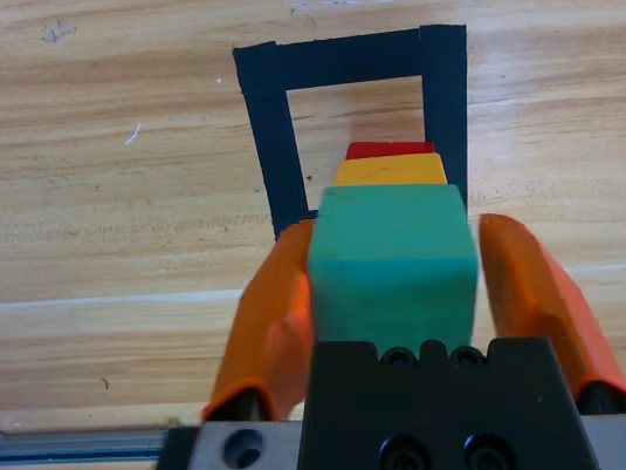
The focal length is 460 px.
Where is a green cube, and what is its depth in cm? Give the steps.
Position in the image: (392, 264)
Endpoints: (308, 270), (476, 270)
Size in pixels = 476 - 308 = 168 px
Physical size ≈ 4.0 cm
Depth = focal length · physical size / size in pixels = 460 · 4.0 / 168 = 11.0 cm
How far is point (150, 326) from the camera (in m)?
0.281
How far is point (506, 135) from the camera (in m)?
0.218
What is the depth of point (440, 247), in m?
0.112
